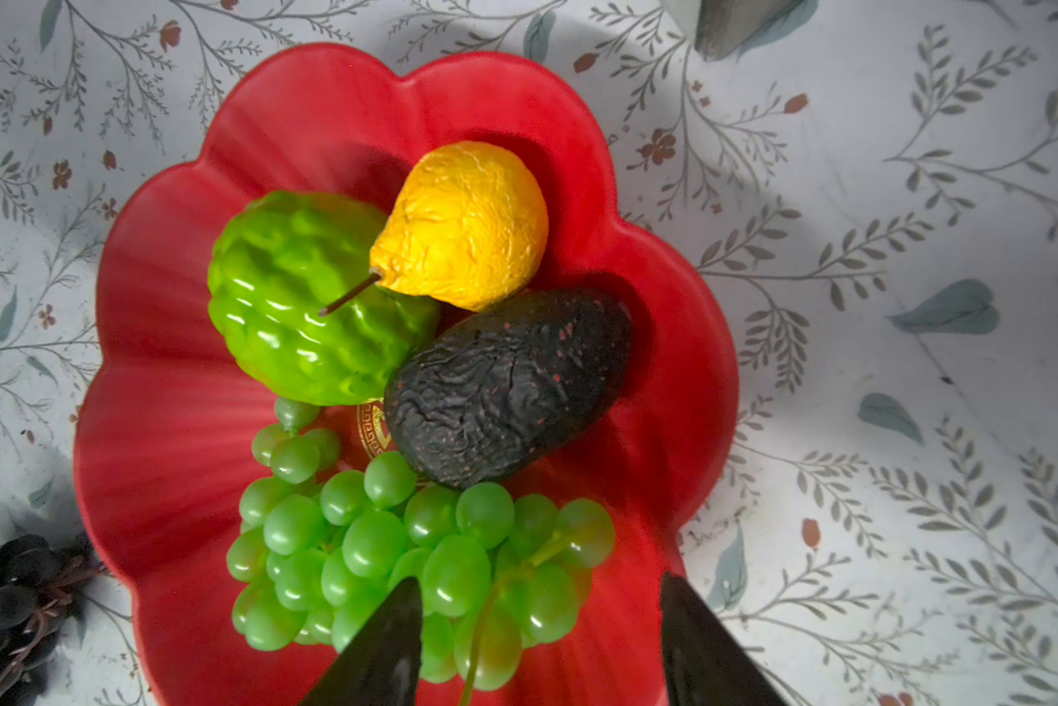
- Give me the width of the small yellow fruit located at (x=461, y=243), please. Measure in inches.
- about 1.9 in
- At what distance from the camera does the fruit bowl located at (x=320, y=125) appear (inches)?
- about 6.4 in
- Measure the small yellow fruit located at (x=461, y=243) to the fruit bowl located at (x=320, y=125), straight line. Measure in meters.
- about 0.091 m
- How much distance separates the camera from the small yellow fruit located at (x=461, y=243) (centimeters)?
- about 12.4 cm
